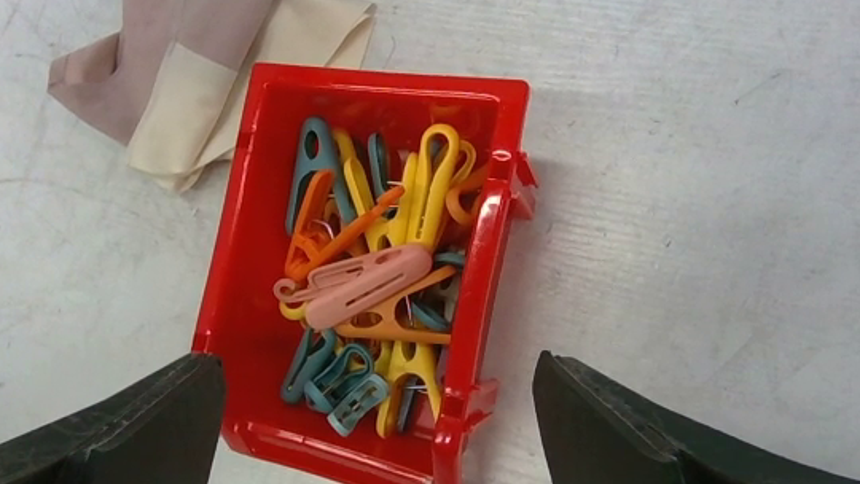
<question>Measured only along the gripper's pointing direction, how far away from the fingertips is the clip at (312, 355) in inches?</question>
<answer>Approximately 3.3 inches</answer>
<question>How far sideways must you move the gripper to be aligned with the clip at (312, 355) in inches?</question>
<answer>Left by 1.1 inches</answer>
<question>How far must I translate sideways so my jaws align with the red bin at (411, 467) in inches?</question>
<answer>Right by 0.7 inches</answer>
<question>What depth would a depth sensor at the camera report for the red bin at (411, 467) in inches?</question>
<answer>Approximately 10.6 inches</answer>
